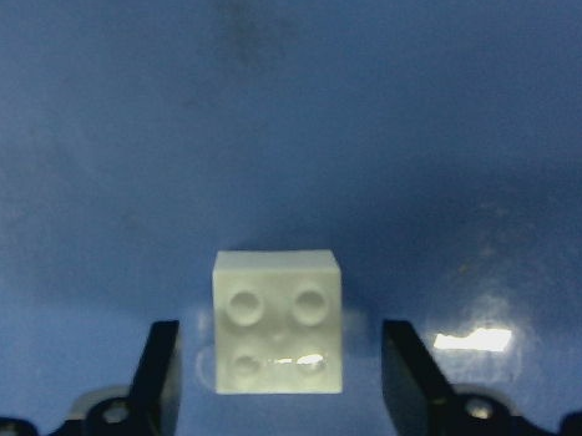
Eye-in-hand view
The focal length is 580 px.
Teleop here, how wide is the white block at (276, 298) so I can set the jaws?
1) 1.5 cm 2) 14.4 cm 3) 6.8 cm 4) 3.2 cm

4

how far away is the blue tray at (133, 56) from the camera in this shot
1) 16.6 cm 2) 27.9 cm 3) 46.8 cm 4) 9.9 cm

1

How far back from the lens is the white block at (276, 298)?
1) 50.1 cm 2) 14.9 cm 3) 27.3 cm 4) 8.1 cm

2

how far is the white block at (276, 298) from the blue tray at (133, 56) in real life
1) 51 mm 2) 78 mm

2

